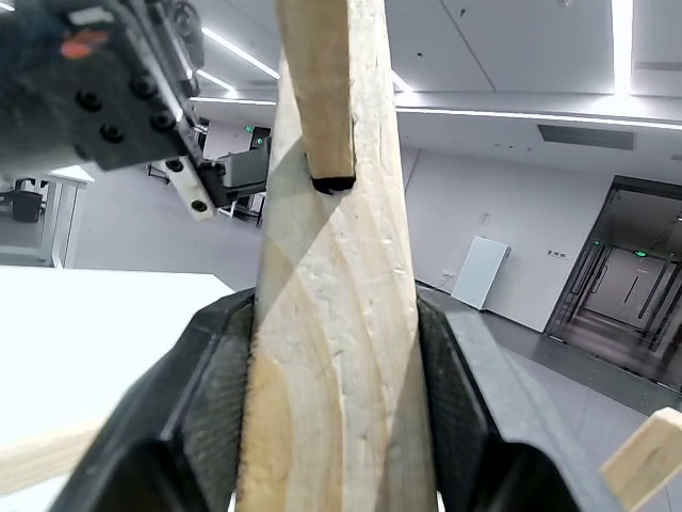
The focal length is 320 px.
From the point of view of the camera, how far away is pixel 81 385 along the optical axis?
354 millimetres

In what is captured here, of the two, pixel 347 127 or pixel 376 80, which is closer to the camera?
pixel 347 127

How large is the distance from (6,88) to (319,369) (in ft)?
0.466

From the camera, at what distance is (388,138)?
0.099 meters

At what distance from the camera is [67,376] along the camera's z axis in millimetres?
360

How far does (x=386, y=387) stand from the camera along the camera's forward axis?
74mm

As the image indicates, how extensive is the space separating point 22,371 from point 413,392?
0.454 metres

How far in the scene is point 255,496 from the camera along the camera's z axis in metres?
0.068

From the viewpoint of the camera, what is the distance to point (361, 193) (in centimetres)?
9.0

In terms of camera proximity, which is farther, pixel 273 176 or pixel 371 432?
pixel 273 176

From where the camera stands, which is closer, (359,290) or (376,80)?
(359,290)

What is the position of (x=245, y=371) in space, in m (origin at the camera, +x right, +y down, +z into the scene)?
(-0.022, 0.023, 0.076)

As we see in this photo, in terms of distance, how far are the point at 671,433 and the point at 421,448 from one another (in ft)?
0.463

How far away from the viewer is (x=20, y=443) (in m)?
0.231

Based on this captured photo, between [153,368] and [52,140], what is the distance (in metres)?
0.115

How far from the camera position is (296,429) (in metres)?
0.071

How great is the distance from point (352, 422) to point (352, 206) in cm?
5.4

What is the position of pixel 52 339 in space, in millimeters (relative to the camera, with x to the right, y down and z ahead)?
(-367, 84, 413)

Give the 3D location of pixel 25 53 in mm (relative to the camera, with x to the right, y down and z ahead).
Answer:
(-105, -73, 104)

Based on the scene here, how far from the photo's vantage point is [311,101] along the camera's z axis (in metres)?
0.069

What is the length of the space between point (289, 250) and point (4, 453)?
293 millimetres
